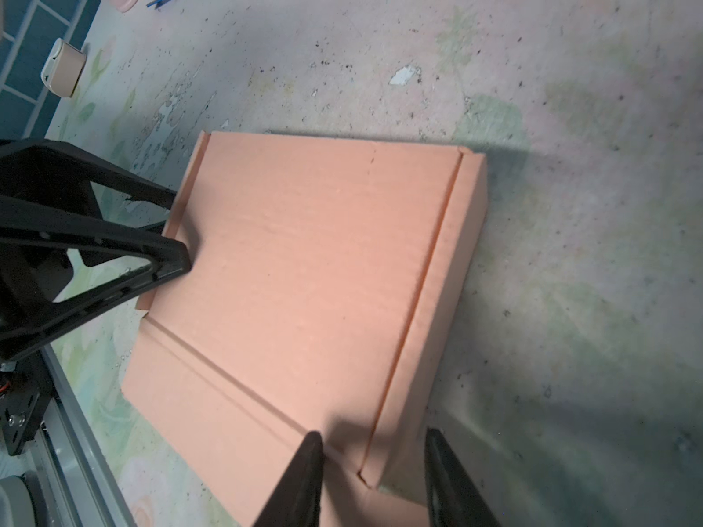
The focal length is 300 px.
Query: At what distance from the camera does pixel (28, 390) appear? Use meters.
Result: roughly 0.297m
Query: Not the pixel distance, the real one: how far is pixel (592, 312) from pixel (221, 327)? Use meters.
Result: roughly 0.147m
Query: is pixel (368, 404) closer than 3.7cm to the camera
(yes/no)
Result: no
